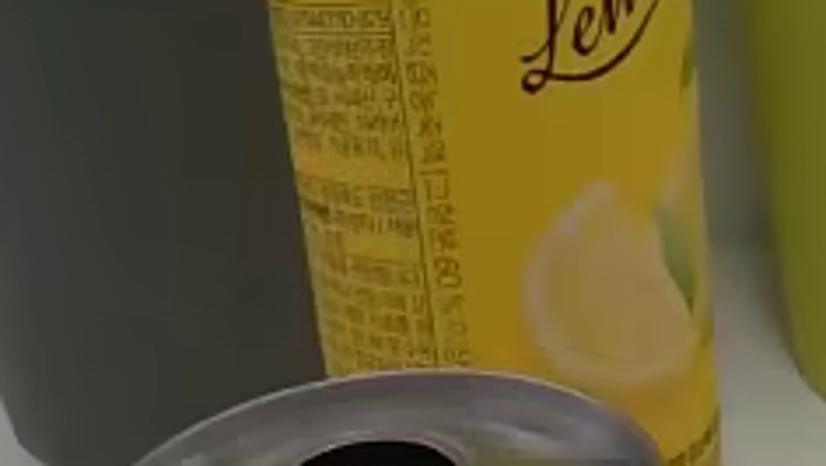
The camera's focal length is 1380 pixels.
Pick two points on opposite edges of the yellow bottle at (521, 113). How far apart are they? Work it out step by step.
Physical span ≈ 5.9 cm
Endpoints: (291, 141), (694, 92)
Apparent span = √((694 − 291)² + (141 − 92)²) = 406 px
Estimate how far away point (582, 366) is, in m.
0.196
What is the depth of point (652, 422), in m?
0.203
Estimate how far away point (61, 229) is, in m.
0.337
